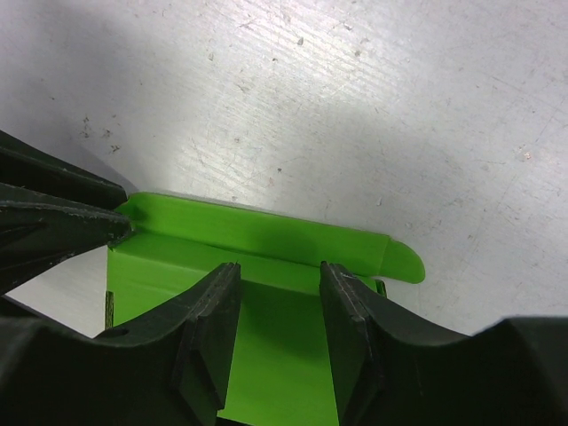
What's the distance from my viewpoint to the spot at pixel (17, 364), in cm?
Approximately 3 centimeters.
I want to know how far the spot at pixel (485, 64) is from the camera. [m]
Approximately 0.14 meters.
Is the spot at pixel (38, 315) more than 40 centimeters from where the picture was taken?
Nope.
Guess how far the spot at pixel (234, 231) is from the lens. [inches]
Approximately 7 inches.
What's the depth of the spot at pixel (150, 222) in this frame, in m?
Approximately 0.17 meters.
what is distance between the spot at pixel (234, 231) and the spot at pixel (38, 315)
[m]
Approximately 0.14 meters.
